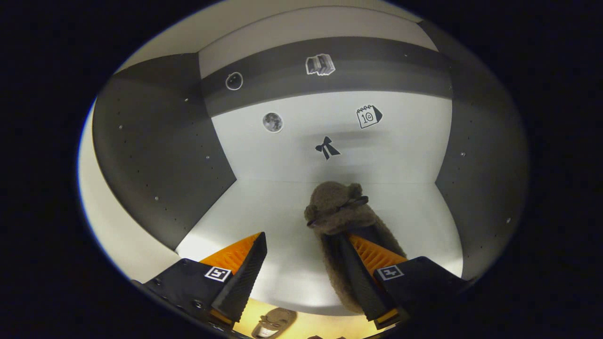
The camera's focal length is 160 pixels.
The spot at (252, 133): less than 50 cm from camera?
Yes
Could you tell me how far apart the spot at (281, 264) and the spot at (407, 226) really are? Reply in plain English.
Somewhere around 19.6 cm.
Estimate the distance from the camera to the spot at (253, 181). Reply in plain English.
Estimated at 36.8 cm.
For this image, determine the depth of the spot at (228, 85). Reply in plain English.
Around 23.0 cm.
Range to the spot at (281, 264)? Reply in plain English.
Roughly 16.6 cm from the viewpoint.
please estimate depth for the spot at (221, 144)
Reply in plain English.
About 32.9 cm.
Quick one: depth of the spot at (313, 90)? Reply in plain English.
Close to 21.1 cm.
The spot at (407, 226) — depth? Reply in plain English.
17.6 cm, roughly.
